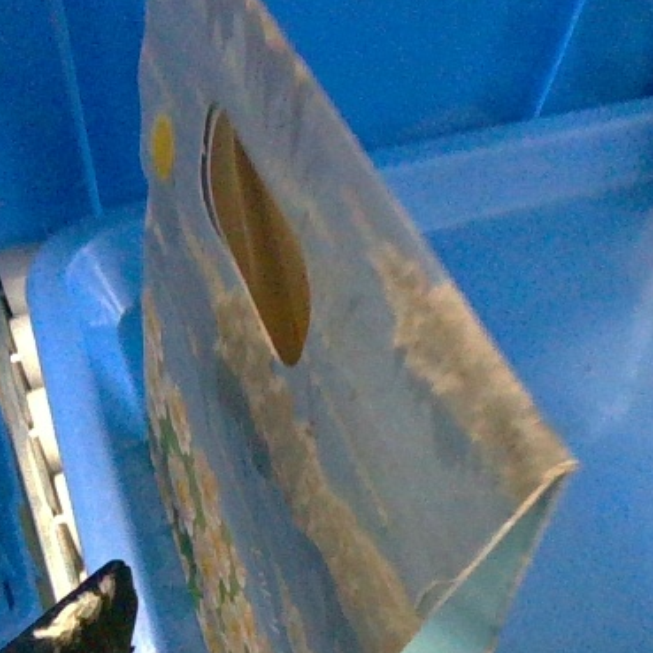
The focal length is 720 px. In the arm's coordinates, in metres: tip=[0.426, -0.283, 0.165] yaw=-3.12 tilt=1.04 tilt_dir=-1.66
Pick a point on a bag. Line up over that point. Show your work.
Bag: pixel (360, 462)
Going straight down, the gripper lands at: (437, 581)
Gap right in the picture: about -0.013 m
Gap up in the picture: about 0.011 m
Picture right, in the arm's axes = (cos(yaw), sin(yaw)) = (cos(-3.12), sin(-3.12)) = (-1.000, -0.022)
Picture up, in the arm's axes = (-sin(yaw), cos(yaw)) = (0.022, -1.000)
Move = gap right * picture right + gap up * picture up = -0.013 * (-1.000, -0.022) + 0.011 * (0.022, -1.000) = (0.013, -0.011) m
Goal = tip + move = (0.426, -0.283) + (0.013, -0.011) = (0.439, -0.294) m
Distance to move = sqrt(0.013^2 + (-0.011)^2) = 0.017 m
Lined up before moving (within 0.02 m)? 0.017 < 0.02, so yes
